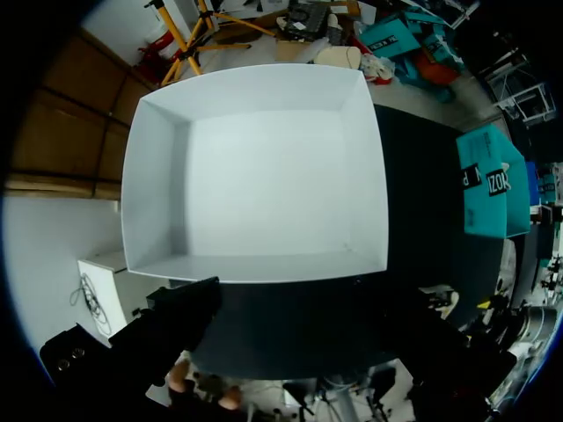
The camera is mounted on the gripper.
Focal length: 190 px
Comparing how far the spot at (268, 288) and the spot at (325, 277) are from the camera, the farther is the spot at (268, 288).
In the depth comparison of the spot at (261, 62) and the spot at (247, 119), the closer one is the spot at (247, 119).
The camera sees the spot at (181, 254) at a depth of 0.340m.
